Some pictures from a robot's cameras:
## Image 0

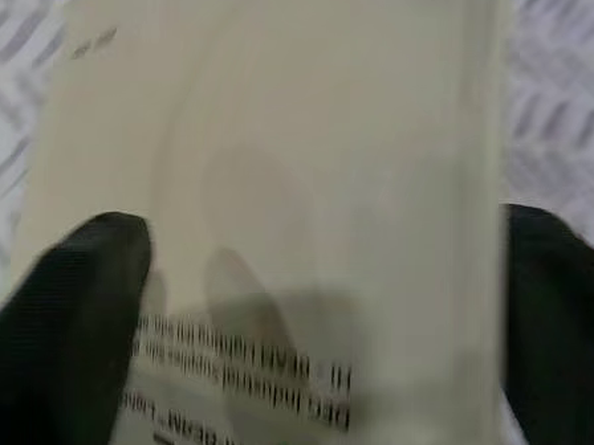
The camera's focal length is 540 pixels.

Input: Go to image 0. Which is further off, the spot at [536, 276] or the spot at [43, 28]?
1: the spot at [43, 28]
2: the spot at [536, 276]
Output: 1
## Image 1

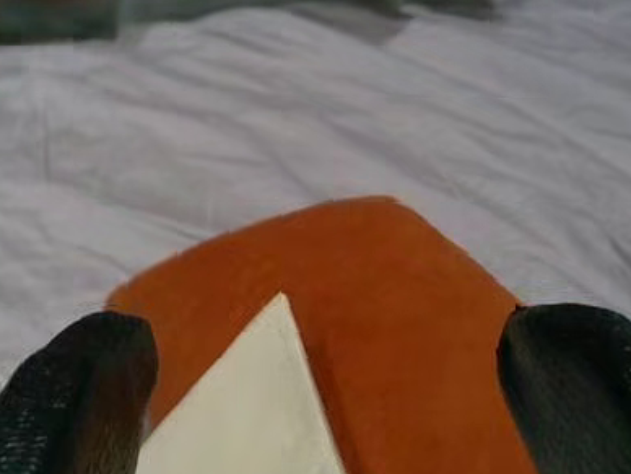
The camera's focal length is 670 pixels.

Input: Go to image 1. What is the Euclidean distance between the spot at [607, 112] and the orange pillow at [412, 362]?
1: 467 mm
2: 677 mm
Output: 1
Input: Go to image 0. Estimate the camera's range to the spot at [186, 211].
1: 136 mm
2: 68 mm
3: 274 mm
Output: 1
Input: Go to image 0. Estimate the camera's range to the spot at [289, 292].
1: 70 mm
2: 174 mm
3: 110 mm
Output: 3
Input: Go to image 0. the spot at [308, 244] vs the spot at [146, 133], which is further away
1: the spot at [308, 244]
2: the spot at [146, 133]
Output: 2
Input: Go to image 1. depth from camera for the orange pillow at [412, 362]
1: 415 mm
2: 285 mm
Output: 2
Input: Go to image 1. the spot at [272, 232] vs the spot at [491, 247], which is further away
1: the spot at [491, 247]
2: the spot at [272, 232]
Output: 1
